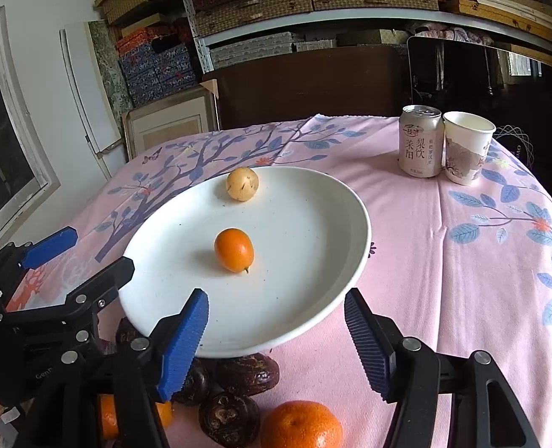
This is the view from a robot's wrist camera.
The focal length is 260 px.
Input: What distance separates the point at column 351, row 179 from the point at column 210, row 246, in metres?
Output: The direct distance between the point at column 351, row 179 and the point at column 210, row 246 works out to 0.203 m.
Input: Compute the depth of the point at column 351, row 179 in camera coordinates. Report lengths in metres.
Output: From the lens, the point at column 351, row 179 is about 0.340 m away.
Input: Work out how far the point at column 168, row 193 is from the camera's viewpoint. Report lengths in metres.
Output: The point at column 168, row 193 sits 0.416 m from the camera.
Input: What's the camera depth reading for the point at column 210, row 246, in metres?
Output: The point at column 210, row 246 is at a depth of 0.285 m.
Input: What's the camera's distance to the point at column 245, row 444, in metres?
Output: The distance between the lens and the point at column 245, row 444 is 0.118 m.
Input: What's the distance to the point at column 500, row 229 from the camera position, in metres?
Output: From where the picture was taken, the point at column 500, row 229 is about 0.202 m away.
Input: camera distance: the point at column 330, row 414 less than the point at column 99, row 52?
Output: Yes
